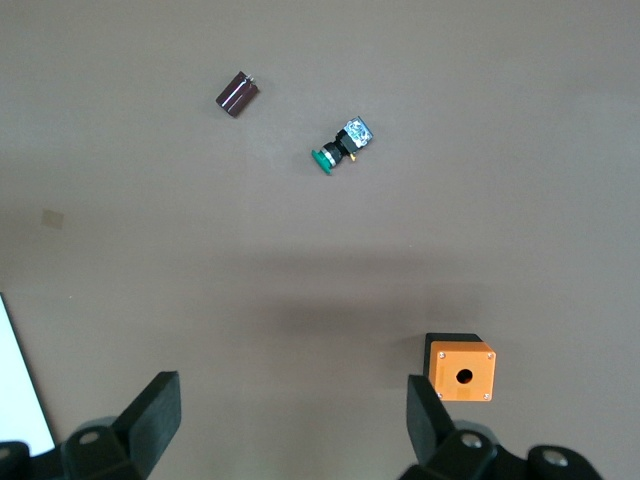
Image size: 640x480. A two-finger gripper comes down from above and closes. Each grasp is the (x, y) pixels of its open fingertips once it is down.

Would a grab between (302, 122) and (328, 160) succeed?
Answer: No

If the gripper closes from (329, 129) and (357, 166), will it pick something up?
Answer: Yes

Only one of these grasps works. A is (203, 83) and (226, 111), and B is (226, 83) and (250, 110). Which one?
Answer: B

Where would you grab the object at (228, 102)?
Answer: [[224, 82], [253, 109]]

